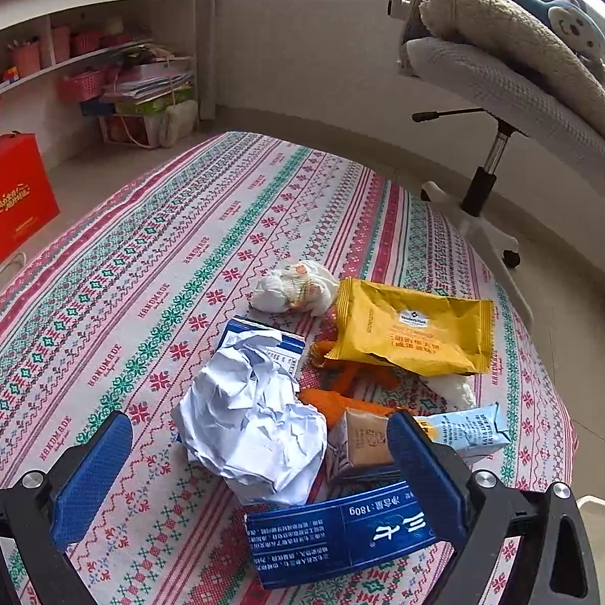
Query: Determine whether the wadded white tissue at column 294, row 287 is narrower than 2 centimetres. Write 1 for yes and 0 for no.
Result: 0
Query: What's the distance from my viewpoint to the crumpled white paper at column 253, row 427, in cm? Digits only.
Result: 13.5
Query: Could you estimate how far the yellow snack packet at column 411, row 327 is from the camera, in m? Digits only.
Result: 0.221
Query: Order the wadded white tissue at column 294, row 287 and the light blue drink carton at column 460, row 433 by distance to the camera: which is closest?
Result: light blue drink carton
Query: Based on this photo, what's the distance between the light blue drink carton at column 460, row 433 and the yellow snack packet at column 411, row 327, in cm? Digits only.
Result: 9.4
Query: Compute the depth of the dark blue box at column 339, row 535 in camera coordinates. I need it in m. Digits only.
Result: 0.121
